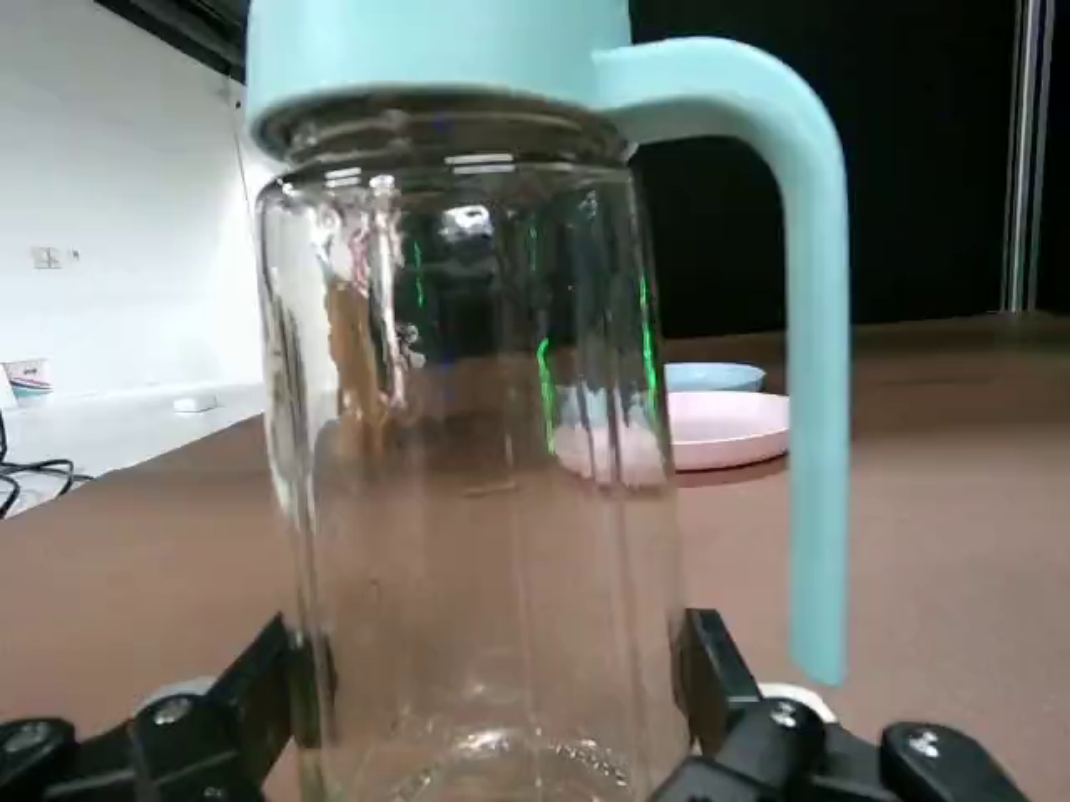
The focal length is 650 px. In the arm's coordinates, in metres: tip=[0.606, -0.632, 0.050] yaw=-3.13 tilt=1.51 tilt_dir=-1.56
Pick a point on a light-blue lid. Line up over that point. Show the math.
Light-blue lid: at (435, 59)
Spot straight below the gripper: (526, 801)
Offset right in the picture ≈ 0.005 m (measured in the arm's xy plane; from this camera angle, the point appears left of the landing spot)
Offset up in the picture ≈ -0.044 m (measured in the arm's xy plane; from this camera angle, the point appears above the landing spot)
Picture right, in the arm's axes = (cos(yaw), sin(yaw)) = (cos(-3.13), sin(-3.13)) = (-1.000, -0.012)
Picture up, in the arm's axes = (-sin(yaw), cos(yaw)) = (0.012, -1.000)
Move = offset right × picture right + offset up × picture up = 0.005 × (-1.000, -0.012) + (-0.044) × (0.012, -1.000) = (-0.006, 0.044) m
Target = tip + move = (0.606, -0.632) + (-0.006, 0.044) = (0.600, -0.588) m
Length of the move = √((-0.006)² + 0.044²) = 0.044 m
Lined up already (within 0.02 m)? 0.044 ≥ 0.02, so no
